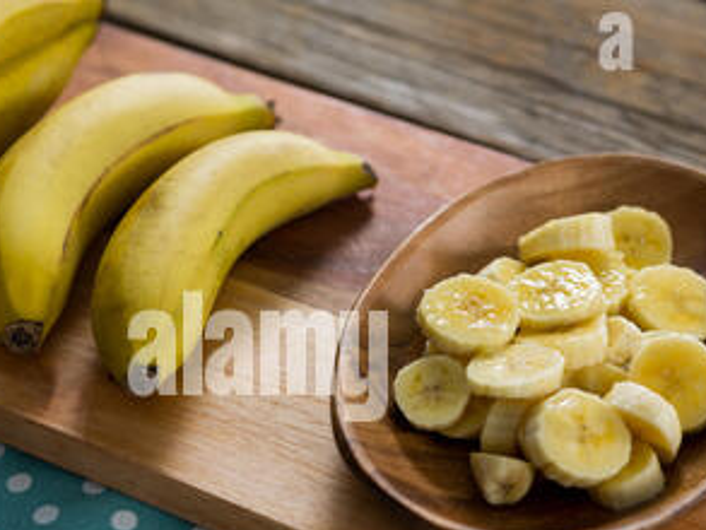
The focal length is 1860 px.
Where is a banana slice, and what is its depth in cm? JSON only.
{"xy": [577, 439], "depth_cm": 55.7}
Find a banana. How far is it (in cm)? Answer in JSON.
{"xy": [80, 191], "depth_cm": 63.5}
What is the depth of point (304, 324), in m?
0.639
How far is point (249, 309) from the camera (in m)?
0.644
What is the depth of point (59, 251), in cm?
62.1
